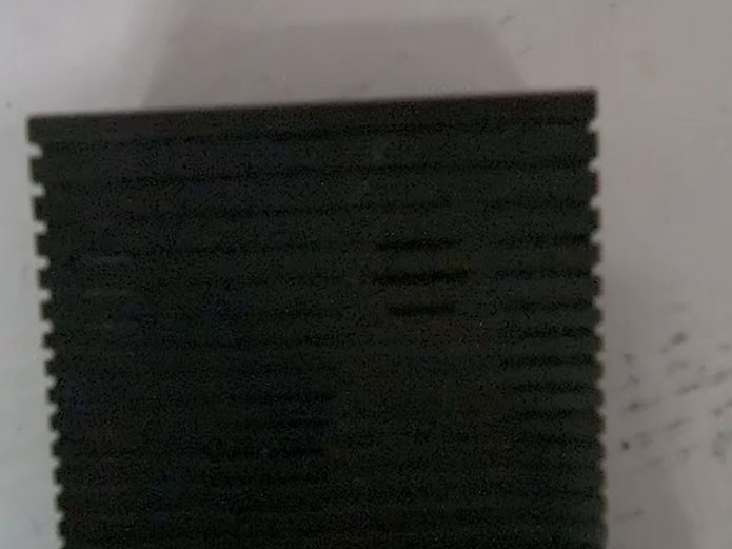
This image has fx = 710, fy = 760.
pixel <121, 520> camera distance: 0.086 m
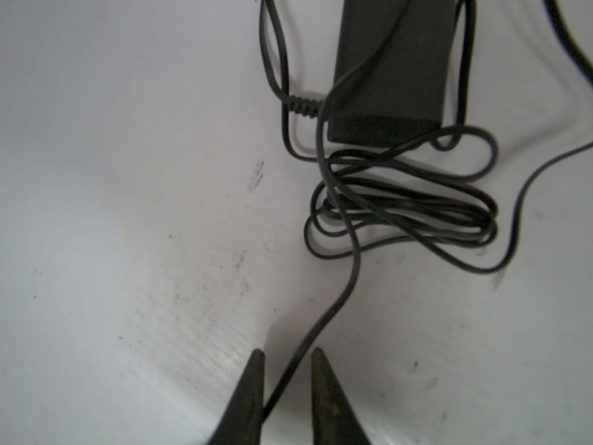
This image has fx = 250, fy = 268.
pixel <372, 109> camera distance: 0.081 m
